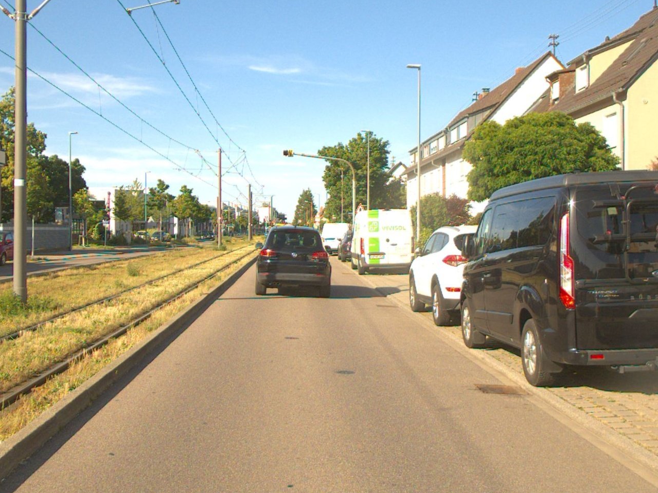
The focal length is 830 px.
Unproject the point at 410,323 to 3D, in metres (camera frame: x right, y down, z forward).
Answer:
(1.45, 1.30, 14.78)

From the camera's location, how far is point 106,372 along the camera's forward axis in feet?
26.7

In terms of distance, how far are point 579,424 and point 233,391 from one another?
3199 millimetres

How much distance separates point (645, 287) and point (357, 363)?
3813 millimetres

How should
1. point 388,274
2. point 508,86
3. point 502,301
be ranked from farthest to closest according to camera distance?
point 508,86 > point 388,274 > point 502,301

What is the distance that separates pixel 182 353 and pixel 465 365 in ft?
11.6

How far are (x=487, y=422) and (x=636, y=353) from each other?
153 cm

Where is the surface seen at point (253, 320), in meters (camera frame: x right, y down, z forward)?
(-1.31, 1.23, 14.44)

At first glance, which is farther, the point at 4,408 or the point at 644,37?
the point at 644,37

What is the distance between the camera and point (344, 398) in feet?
25.9

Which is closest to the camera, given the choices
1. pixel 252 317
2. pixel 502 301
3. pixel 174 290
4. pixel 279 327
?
pixel 502 301

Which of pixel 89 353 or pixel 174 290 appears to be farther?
pixel 174 290

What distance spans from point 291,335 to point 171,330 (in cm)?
180

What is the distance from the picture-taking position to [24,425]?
6613 millimetres

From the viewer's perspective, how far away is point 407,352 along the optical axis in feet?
36.4

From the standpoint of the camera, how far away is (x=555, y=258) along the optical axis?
26.4 feet

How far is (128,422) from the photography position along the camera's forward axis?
21.7ft

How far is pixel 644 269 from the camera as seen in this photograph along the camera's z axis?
7371mm

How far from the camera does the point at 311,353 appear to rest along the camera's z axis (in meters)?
10.7

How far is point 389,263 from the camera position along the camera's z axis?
29.6m

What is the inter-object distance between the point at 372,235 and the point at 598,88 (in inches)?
429

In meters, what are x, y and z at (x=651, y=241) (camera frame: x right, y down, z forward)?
(2.83, -0.04, 7.39)

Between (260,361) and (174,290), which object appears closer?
(260,361)
